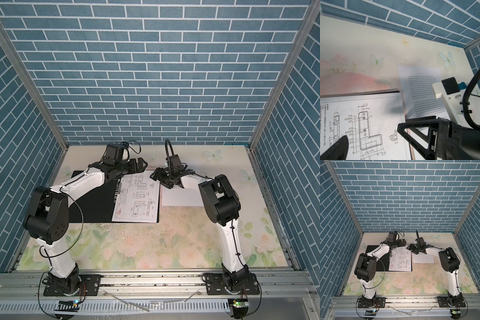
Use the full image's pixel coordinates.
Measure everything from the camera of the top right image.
Relative to the end effector, the drawing sheet at (378, 116) falls on the left.
Measured at the fingertips, my distance to the text sheet at (421, 88) is 25.1 centimetres.
For the fingertips to be even with the drawing sheet at (378, 116), the arm must advance 10.8 centimetres.
